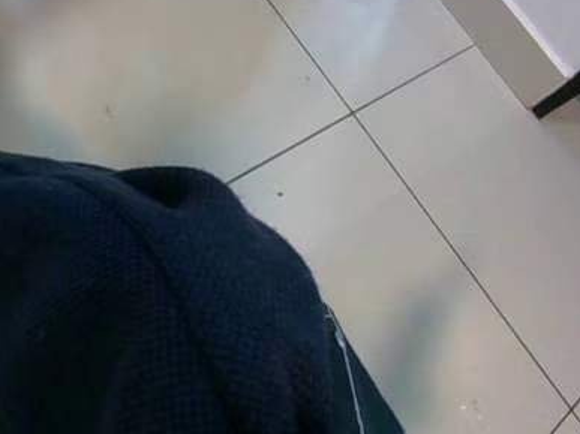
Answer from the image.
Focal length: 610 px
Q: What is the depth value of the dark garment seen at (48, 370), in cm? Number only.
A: 7.4
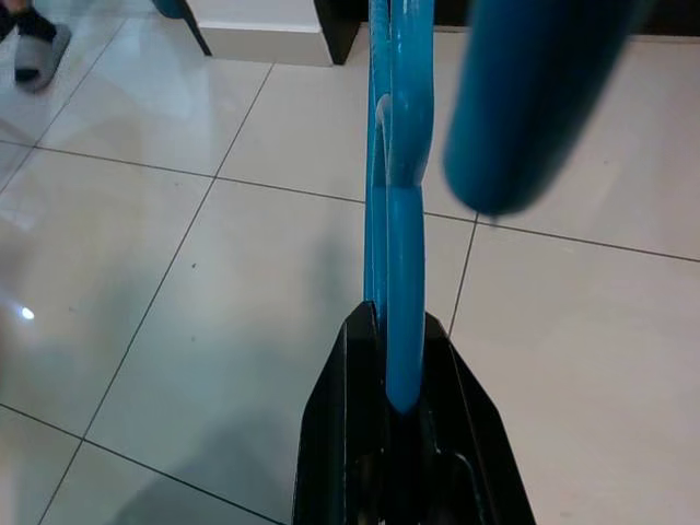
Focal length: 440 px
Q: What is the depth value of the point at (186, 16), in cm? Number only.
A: 109.5
